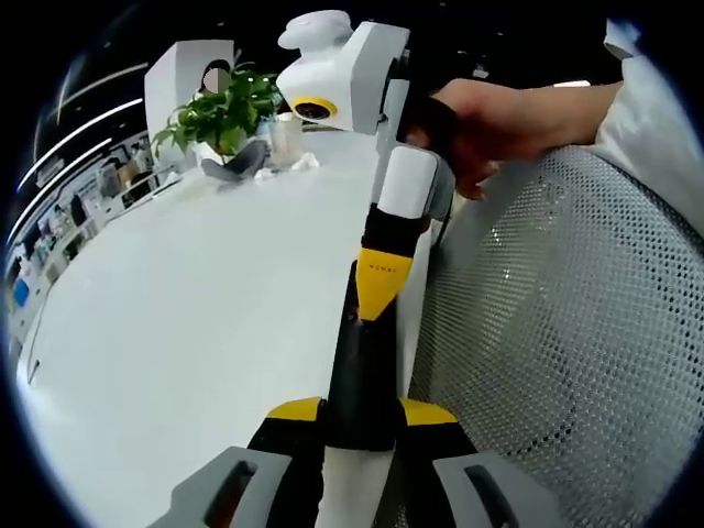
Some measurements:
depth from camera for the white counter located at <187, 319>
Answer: From the lens, the white counter located at <187, 319> is about 17.0 cm away.
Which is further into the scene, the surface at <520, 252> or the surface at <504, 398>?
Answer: Between the surface at <520, 252> and the surface at <504, 398>, the object deeper in the scene is the surface at <520, 252>.
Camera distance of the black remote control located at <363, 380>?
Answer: The black remote control located at <363, 380> is at a depth of 12.5 cm.
